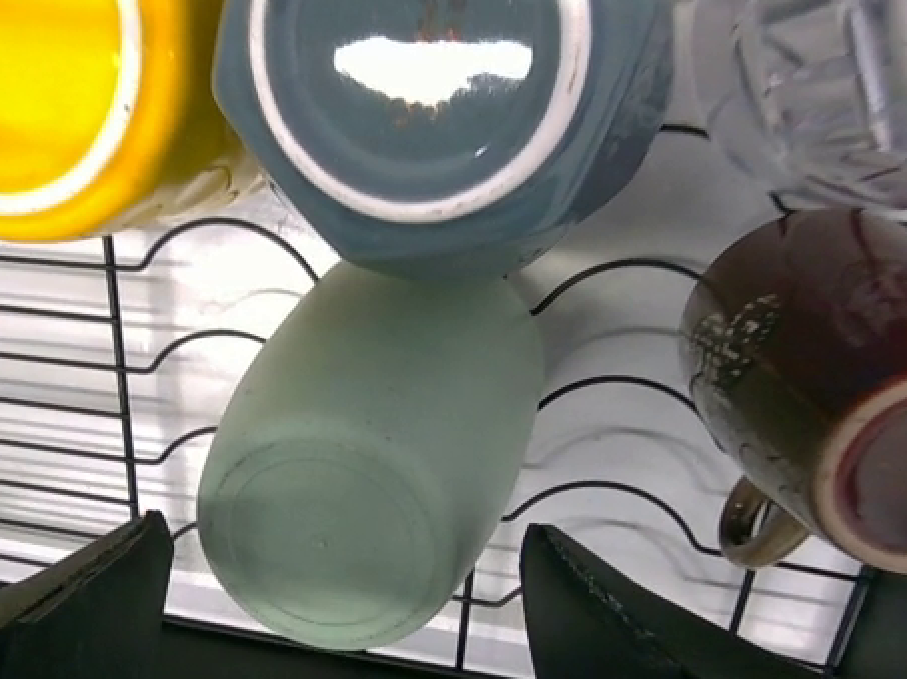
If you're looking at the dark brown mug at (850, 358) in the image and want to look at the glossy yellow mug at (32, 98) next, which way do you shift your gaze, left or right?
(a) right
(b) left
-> b
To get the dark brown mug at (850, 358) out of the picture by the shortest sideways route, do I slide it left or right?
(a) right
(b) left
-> a
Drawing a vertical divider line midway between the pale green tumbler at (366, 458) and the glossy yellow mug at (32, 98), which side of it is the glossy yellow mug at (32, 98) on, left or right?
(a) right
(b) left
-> b
